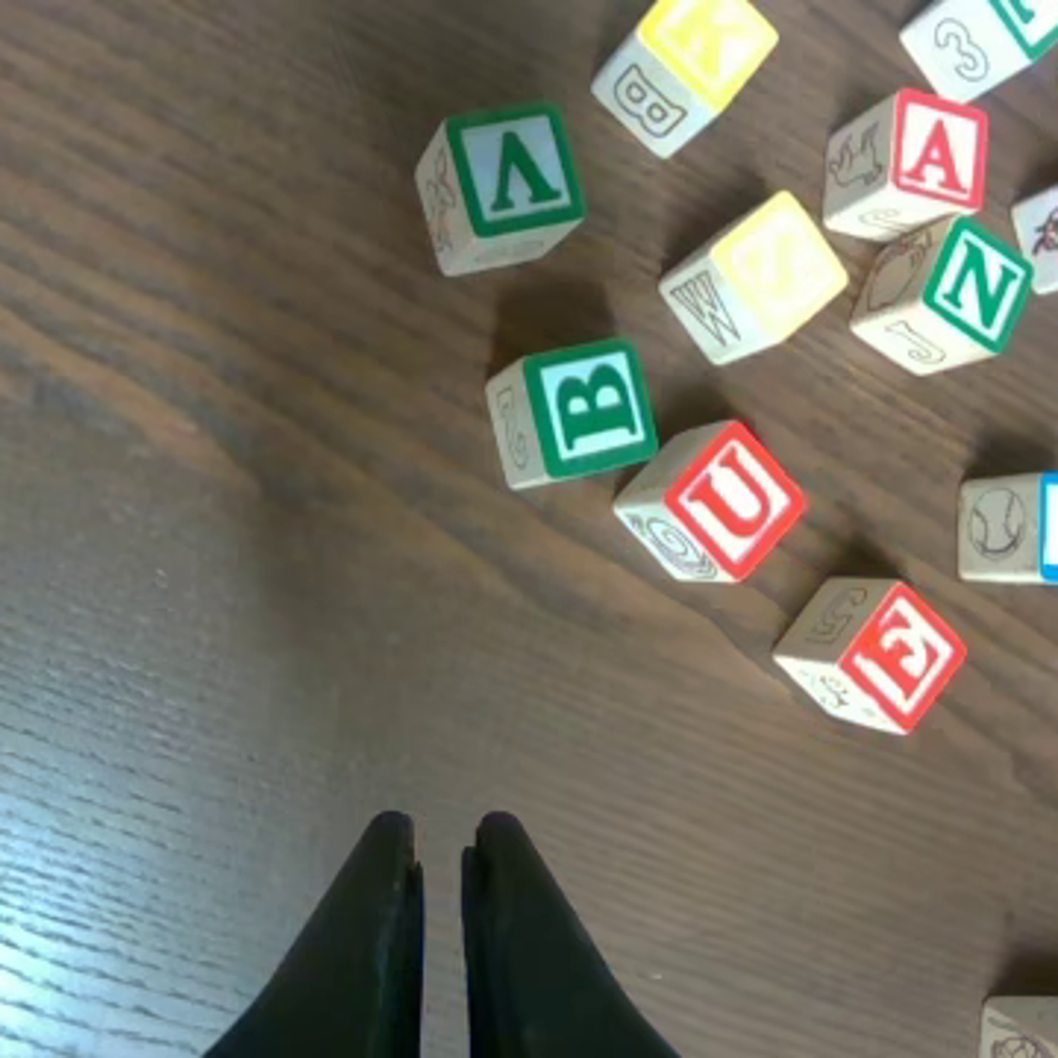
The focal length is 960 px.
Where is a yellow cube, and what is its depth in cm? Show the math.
Pixel: (750, 289)
Edge pixels: (721, 235), (792, 333)
Span in the image = √((792 - 721)² + (333 - 235)²) = 121 px
True span ≈ 3.1 cm
Depth = focal length × true span / span in the image = 960 × 3.1 / 121 = 24.6 cm
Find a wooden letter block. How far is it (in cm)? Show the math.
Pixel: (501, 189)
Edge pixels: (426, 204), (574, 170)
Span in the image = √((574 - 426)² + (204 - 170)²) = 152 px
True span ≈ 3.8 cm
Depth = focal length × true span / span in the image = 960 × 3.8 / 152 = 24.0 cm
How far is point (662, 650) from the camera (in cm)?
26.5
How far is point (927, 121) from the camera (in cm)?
25.6
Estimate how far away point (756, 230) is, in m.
0.243
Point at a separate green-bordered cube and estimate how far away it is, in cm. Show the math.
Pixel: (574, 421)
Edge pixels: (496, 428), (648, 397)
Span in the image = √((648 - 496)² + (428 - 397)²) = 155 px
True span ≈ 3.9 cm
Depth = focal length × true span / span in the image = 960 × 3.9 / 155 = 24.2 cm
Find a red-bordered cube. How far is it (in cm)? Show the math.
Pixel: (709, 504)
Edge pixels: (658, 558), (766, 450)
Span in the image = √((766 - 658)² + (558 - 450)²) = 153 px
True span ≈ 3.9 cm
Depth = focal length × true span / span in the image = 960 × 3.9 / 153 = 24.5 cm
